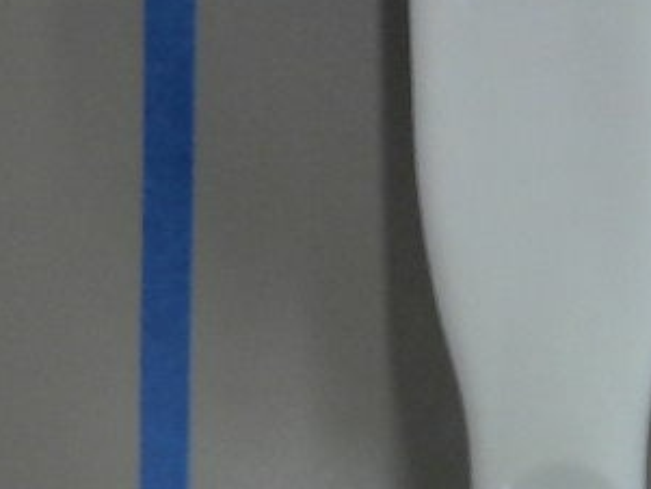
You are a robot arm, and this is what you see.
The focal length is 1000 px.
The photo places point <593, 42> at a depth of 4.8in.
Point <22, 16> lies at roughly 7.9in from the camera.
The depth of point <277, 223> is 7.9in.
Point <141, 388> and point <593, 42> are 4.9in apart.
